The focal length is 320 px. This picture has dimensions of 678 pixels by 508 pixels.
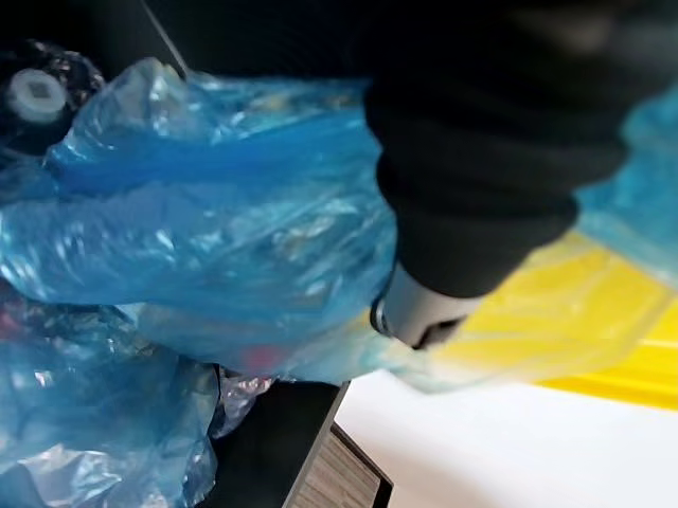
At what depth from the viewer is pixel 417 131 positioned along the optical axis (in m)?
0.056

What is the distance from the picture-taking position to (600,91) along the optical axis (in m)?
0.043

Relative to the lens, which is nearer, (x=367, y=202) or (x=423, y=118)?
(x=423, y=118)

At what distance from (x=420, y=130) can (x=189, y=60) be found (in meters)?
0.102

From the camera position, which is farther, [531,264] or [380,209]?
[531,264]

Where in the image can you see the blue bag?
(213, 232)

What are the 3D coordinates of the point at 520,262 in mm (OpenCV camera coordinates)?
(43, 0, 80)

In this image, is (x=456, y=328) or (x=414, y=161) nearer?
(x=414, y=161)

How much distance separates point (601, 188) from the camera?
0.112m

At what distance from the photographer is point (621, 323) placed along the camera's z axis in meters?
0.158

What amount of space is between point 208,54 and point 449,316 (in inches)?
4.64

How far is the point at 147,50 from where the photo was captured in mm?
133

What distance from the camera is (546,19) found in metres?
0.037

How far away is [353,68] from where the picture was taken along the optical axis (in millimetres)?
89

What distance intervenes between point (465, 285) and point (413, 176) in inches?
1.38

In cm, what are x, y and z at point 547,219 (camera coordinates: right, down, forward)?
(3.9, -0.9, 6.3)

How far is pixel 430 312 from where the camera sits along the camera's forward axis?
0.310ft

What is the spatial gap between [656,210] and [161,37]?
7.62 inches
